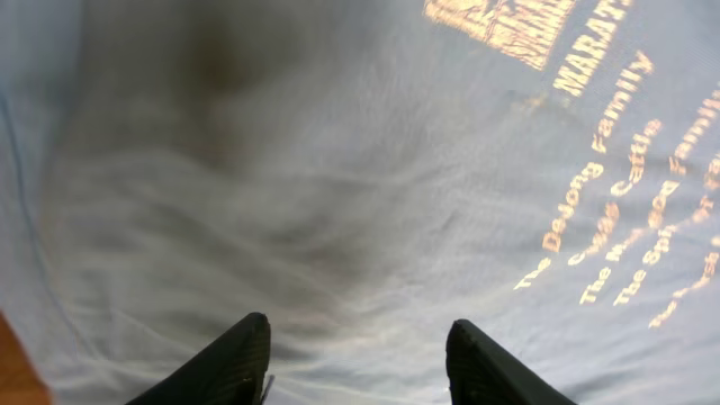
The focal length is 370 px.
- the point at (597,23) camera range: 13 centimetres.
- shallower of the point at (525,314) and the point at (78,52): The point at (78,52).
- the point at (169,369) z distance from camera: 17 centimetres.
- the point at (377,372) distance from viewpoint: 19 centimetres.
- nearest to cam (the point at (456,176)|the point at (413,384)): The point at (456,176).
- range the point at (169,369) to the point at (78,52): 14 centimetres.
